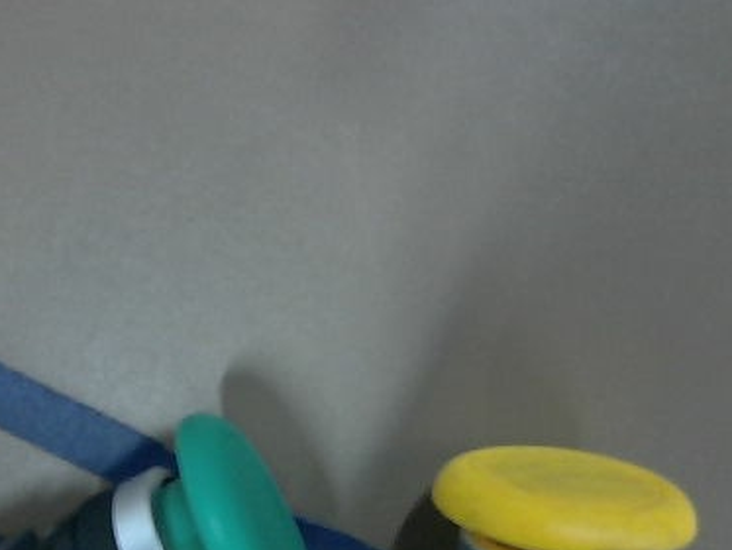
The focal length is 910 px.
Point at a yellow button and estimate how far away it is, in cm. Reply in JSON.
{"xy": [542, 499], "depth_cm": 14.1}
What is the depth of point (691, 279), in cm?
17.1
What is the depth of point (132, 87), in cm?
16.1
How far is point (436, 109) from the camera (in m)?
0.165
